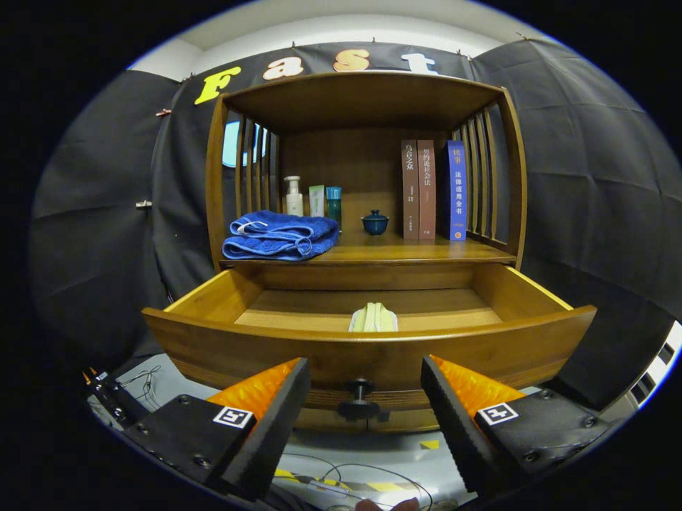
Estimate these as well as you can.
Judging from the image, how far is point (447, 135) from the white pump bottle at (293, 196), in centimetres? 49.8
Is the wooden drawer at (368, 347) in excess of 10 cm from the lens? Yes.
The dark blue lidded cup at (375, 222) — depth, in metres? 0.545
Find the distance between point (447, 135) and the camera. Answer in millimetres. 560
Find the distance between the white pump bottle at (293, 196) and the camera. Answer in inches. 22.1
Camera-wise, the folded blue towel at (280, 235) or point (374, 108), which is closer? folded blue towel at (280, 235)
